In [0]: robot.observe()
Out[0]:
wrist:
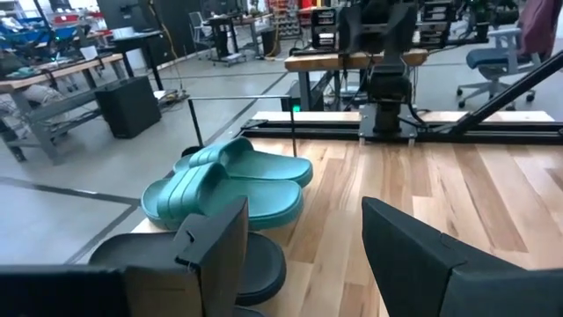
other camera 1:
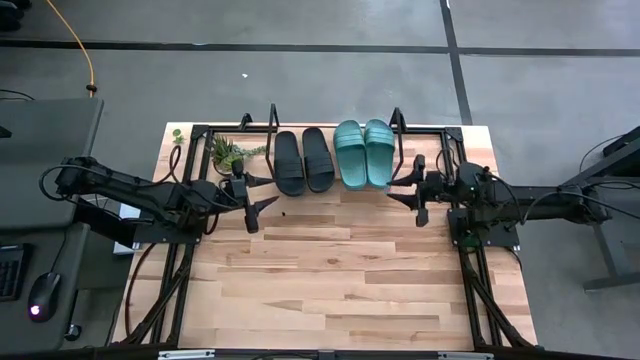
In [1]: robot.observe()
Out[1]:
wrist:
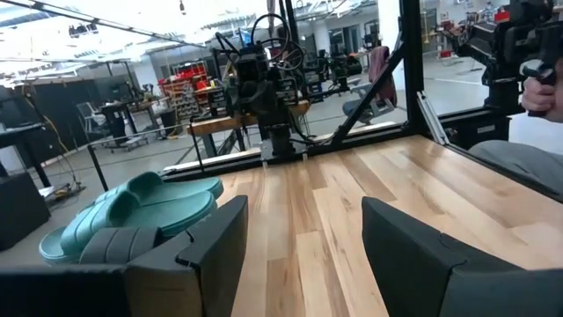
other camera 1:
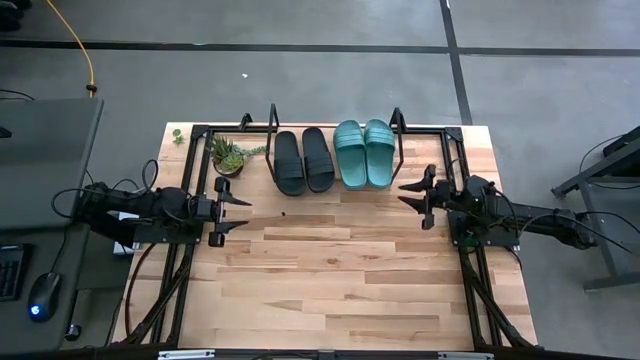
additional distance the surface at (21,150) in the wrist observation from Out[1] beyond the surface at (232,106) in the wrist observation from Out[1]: 3.36 metres
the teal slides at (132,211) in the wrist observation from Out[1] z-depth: 0.48 metres
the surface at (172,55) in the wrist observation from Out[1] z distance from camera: 5.01 metres
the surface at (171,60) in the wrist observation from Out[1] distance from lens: 5.04 metres
